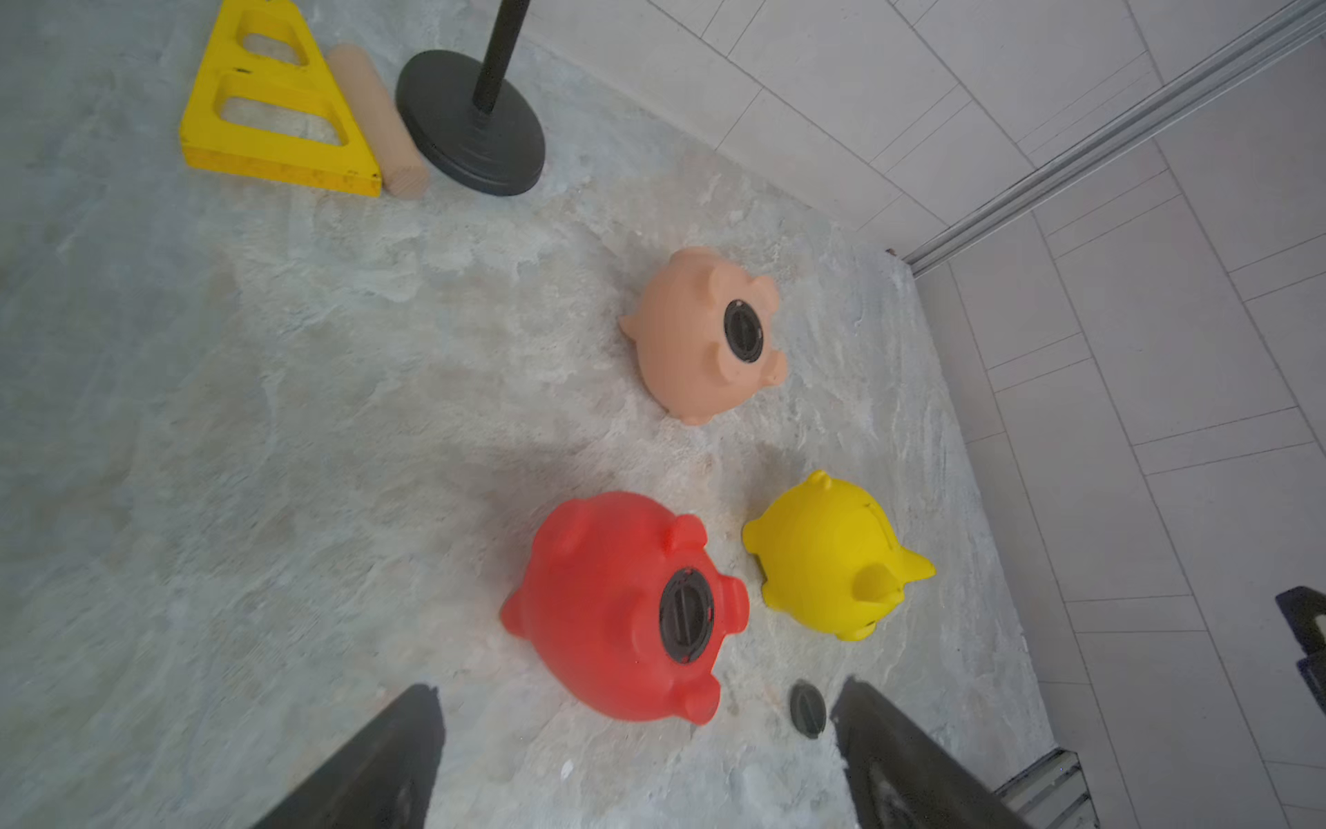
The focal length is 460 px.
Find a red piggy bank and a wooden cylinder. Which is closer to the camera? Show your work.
Red piggy bank: at (623, 606), depth ≈ 21.4 cm
Wooden cylinder: at (366, 93), depth ≈ 30.4 cm
Compare the depths: 21.4 < 30.4
Closer: red piggy bank
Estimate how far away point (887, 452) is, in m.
0.572
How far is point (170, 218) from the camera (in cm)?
24.1
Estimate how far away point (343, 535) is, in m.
0.242
